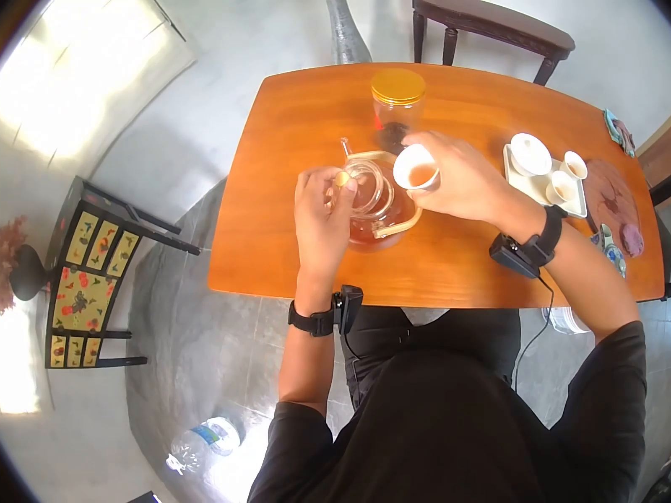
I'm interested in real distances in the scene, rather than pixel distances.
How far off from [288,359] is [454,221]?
1.119ft

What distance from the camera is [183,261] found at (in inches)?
56.48

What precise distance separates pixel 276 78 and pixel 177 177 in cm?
92.8

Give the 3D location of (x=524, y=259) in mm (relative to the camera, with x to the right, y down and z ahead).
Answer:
(219, 8, 241)

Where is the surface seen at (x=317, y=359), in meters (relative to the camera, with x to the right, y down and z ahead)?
(-0.025, 0.142, 0.319)

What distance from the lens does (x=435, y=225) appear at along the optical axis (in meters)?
0.409

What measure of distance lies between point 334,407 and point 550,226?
3.889ft

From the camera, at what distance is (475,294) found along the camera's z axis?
373mm

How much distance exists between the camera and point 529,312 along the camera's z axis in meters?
0.924

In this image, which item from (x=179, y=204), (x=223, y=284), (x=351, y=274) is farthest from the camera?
(x=179, y=204)

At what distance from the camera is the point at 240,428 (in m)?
1.085

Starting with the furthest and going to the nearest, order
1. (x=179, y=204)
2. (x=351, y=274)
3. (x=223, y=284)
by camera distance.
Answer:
(x=179, y=204) > (x=223, y=284) > (x=351, y=274)

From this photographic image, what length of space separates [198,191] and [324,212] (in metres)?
1.433

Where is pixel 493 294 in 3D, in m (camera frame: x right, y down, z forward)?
(0.263, 0.070, 0.368)

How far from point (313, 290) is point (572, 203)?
0.529 metres

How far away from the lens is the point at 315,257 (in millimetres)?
290

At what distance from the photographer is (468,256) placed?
385 millimetres

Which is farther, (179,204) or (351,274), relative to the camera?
(179,204)

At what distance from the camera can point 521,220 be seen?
20.6 cm

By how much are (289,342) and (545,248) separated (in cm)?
32.5

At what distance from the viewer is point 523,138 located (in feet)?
1.137
